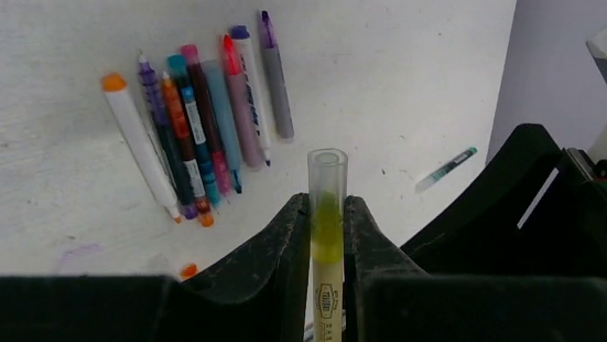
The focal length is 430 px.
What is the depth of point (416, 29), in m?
0.450
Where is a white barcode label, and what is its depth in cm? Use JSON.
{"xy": [192, 110], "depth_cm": 28.2}
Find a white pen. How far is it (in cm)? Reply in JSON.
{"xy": [244, 41], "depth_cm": 29.3}
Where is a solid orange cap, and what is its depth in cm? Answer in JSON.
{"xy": [114, 83], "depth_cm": 24.2}
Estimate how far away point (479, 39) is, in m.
0.558
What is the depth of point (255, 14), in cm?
30.4
